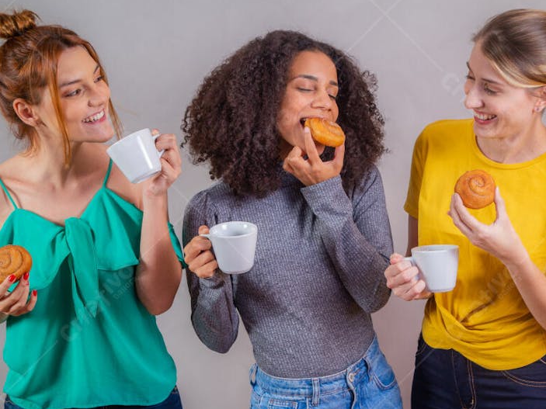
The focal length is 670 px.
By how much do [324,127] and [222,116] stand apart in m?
0.32

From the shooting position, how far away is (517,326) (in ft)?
5.74

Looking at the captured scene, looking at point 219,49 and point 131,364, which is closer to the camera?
point 131,364

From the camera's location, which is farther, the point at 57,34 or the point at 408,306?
the point at 408,306

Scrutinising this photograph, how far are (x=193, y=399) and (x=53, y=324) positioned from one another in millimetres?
1344

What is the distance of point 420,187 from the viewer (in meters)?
1.97

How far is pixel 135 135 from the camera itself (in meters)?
1.62

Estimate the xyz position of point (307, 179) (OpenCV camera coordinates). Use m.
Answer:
(0.09, -0.07, 1.75)

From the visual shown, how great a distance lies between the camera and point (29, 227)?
1.80 metres

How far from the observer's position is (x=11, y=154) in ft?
8.92

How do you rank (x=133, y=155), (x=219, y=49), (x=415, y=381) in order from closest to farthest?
(x=133, y=155) < (x=415, y=381) < (x=219, y=49)

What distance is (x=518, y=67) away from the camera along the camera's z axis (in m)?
1.65

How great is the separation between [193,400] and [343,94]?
1.67m

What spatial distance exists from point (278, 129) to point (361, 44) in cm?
102

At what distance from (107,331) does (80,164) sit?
470 millimetres

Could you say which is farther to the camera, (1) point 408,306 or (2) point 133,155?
(1) point 408,306

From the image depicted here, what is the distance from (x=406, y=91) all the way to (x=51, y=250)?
5.26 feet

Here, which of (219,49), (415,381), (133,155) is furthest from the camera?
(219,49)

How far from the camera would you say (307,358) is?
177 centimetres

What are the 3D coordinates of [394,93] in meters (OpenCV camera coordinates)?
(0.51, -0.46, 2.77)

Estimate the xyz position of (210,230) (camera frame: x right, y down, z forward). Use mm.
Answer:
(-156, 64, 1683)

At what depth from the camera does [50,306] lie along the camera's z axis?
1818mm

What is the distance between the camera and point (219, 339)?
1.84 m
